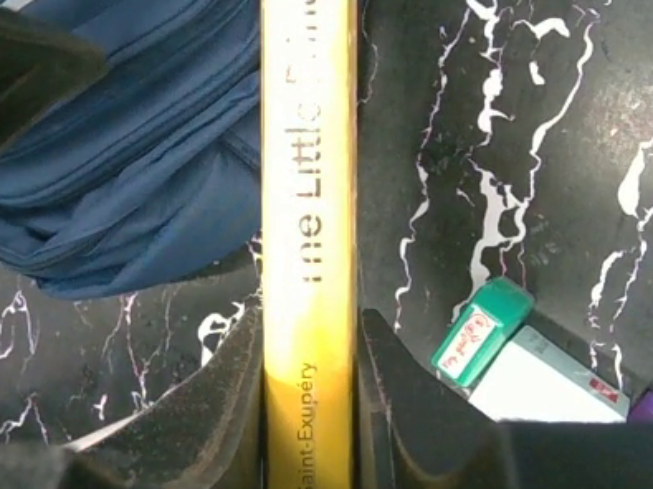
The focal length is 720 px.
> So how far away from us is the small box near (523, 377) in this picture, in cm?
30 centimeters or so.
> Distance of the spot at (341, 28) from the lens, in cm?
Somewhere near 11 centimeters.
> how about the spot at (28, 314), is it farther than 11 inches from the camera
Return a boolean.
true
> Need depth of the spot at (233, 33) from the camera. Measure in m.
0.30 meters or so.
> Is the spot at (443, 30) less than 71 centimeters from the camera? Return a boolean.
true
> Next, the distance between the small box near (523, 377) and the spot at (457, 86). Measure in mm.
135 millimeters
